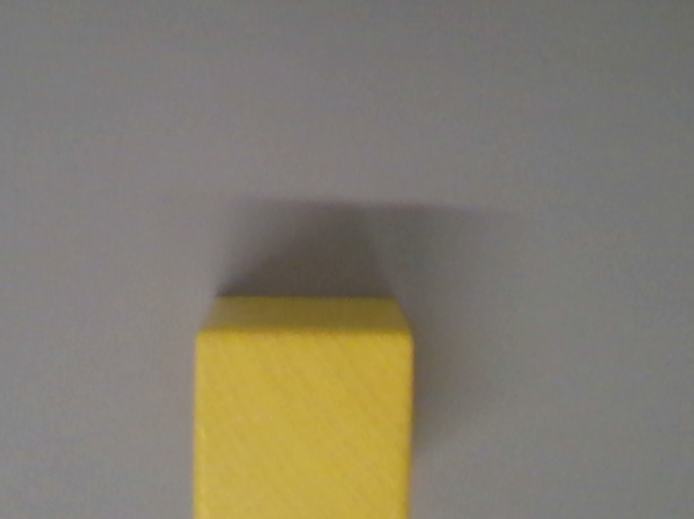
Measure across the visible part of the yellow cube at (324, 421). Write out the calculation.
Actual span ≈ 4.3 cm
Endpoints: (197, 420), (411, 423)
Apparent span = √((411 − 197)² + (423 − 420)²) = 214 px
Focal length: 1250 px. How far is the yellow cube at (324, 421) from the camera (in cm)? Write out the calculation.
Depth = focal length × actual span ÷ apparent span = 1250 × 4.3 ÷ 214 = 25.1 cm
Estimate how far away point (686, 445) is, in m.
0.299
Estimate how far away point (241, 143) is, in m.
0.299
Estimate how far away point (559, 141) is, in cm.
29.7
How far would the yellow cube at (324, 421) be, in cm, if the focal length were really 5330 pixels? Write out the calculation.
Depth = focal length × actual span ÷ apparent span = 5330 × 4.3 ÷ 214 = 107.1 cm
